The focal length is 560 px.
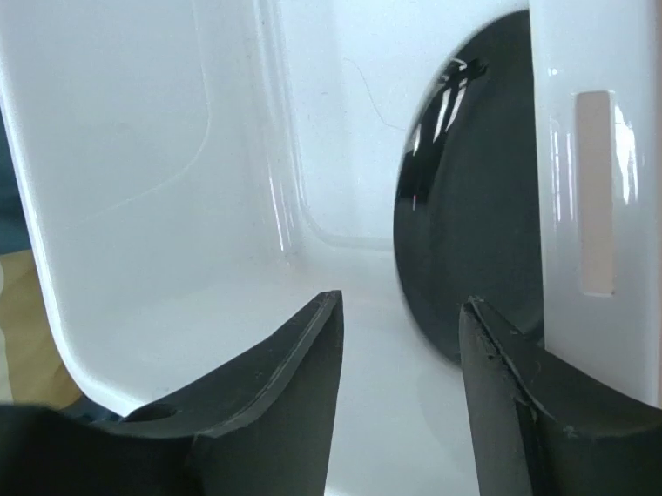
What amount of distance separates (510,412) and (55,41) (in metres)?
0.315

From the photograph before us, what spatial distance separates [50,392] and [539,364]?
0.674 metres

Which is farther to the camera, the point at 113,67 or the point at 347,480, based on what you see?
the point at 113,67

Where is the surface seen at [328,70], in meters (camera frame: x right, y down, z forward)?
(0.000, -0.108, 0.341)

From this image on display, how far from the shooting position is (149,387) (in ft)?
0.982

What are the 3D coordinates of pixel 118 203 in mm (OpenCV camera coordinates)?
(-118, -25, 333)

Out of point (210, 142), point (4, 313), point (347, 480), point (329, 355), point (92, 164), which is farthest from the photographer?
point (4, 313)

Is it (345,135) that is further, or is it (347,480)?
(345,135)

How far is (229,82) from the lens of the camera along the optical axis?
0.363 meters

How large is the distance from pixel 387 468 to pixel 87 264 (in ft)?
0.707

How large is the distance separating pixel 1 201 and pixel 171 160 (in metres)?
0.337

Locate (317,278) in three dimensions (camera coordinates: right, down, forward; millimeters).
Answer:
(-7, 19, 372)

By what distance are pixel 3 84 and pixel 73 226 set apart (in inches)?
3.05

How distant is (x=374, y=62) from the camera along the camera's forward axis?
1.029 ft

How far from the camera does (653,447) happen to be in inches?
1.54

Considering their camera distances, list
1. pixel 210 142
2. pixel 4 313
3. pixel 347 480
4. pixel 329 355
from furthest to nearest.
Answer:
pixel 4 313
pixel 210 142
pixel 347 480
pixel 329 355

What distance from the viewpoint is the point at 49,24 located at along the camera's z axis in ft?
1.015

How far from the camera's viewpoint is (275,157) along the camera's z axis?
1.248ft

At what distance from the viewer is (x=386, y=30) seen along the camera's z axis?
30.3cm

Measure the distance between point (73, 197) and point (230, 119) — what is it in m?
0.102

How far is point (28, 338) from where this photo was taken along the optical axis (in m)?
0.632

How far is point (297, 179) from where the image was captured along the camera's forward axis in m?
0.379

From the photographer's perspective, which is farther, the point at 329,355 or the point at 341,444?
the point at 341,444
